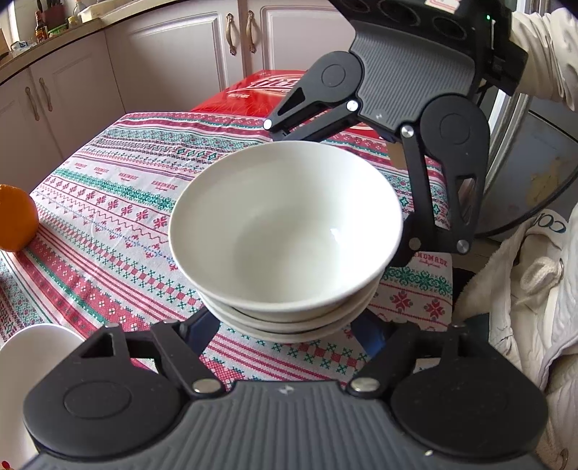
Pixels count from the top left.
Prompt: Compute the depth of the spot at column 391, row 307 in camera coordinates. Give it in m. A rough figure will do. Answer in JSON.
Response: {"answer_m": 0.19}

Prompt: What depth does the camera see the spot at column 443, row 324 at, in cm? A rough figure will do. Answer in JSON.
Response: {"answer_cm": 17}

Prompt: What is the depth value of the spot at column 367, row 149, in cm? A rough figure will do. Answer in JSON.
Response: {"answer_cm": 32}

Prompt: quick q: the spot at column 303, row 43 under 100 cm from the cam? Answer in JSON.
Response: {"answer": true}

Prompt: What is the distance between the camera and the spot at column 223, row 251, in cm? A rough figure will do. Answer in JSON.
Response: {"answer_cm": 15}

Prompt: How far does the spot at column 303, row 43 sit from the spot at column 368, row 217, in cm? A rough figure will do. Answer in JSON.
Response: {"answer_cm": 72}

